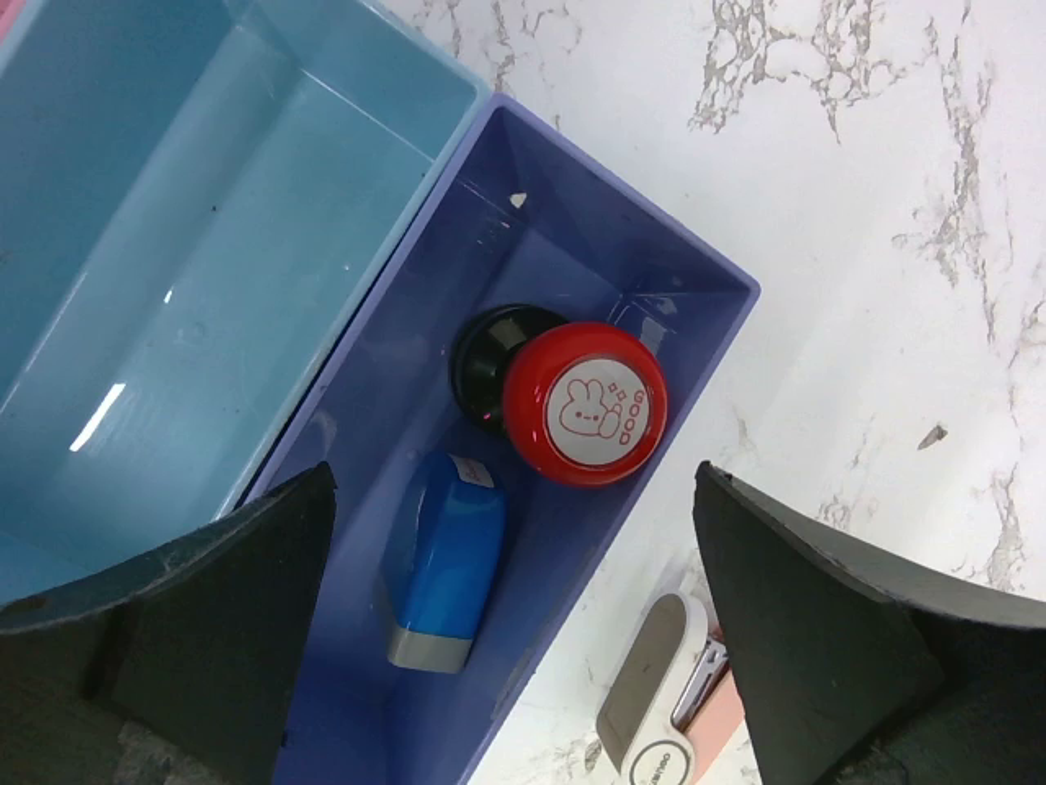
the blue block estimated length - 5.6 centimeters
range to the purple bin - 17.2 centimeters
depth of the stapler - 20.6 centimeters
